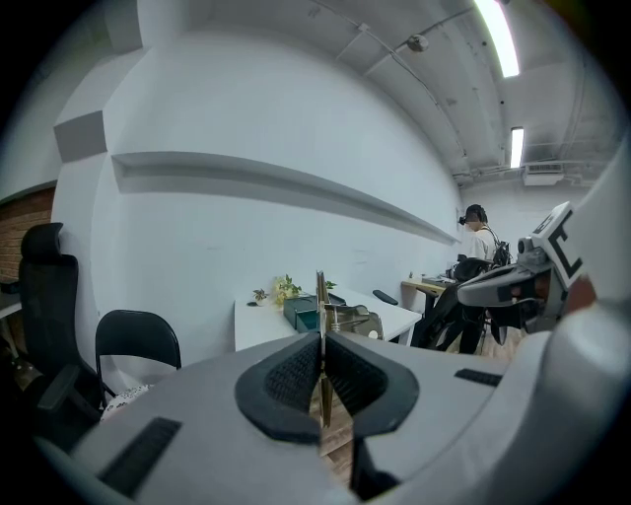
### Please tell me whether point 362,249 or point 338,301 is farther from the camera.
point 362,249

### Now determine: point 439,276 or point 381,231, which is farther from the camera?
point 439,276

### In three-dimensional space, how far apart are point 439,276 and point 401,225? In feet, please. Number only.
5.6

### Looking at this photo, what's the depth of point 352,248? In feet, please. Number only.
3.9

